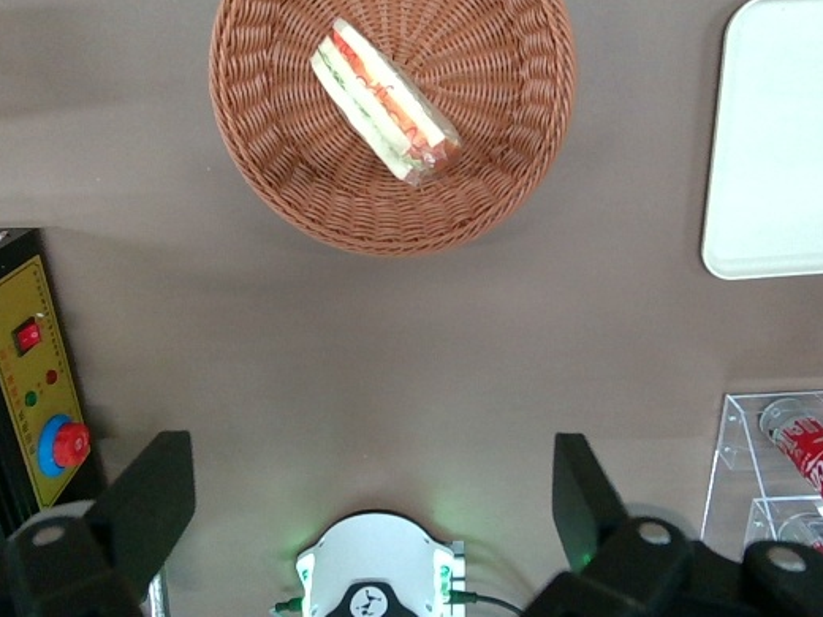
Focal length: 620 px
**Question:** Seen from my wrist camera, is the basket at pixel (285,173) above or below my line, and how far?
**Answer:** 5.2 cm up

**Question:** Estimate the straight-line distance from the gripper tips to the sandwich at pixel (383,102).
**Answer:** 33.4 cm

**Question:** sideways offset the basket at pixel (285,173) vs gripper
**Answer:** 10.6 cm to the left

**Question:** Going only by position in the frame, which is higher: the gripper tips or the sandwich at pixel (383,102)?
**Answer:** the sandwich at pixel (383,102)

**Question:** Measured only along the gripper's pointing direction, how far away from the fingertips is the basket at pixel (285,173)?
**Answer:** 38.9 cm

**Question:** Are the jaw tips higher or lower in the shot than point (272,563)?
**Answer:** higher

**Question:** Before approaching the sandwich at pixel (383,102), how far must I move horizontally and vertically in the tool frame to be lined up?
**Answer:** 1.6 cm to the left, 10.9 cm up

